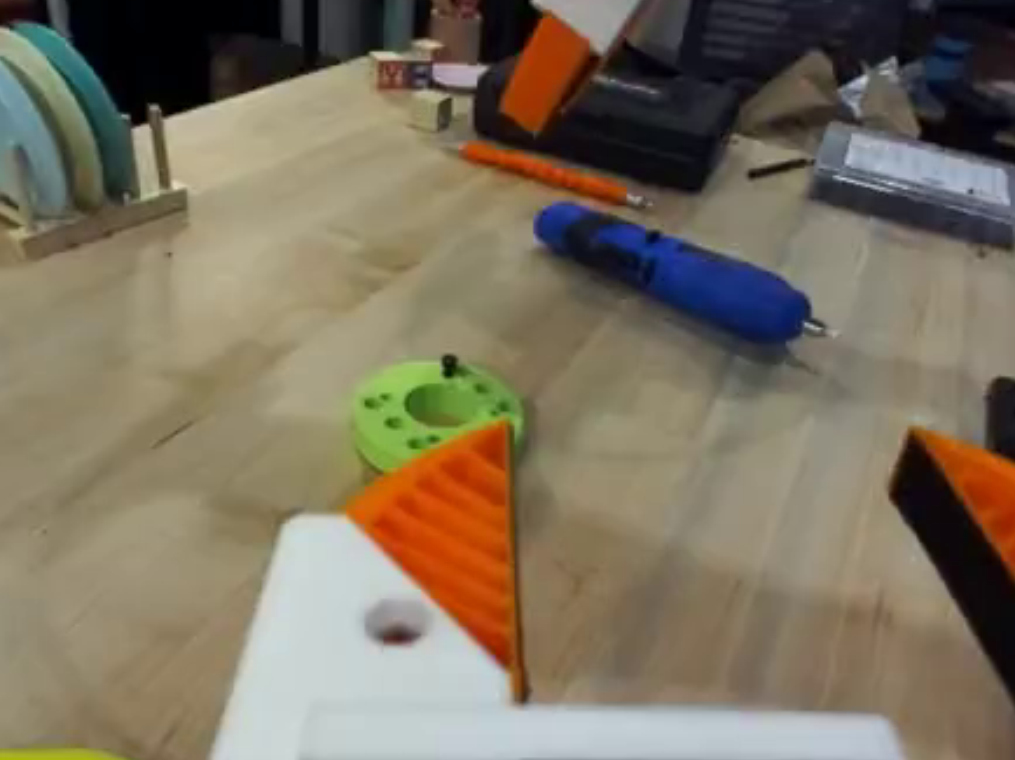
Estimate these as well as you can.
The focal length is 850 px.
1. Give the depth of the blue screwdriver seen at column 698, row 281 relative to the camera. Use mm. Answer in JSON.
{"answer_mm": 562}
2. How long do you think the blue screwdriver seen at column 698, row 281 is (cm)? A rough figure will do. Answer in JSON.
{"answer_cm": 22}
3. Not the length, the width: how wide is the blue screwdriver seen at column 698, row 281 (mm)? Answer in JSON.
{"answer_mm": 41}
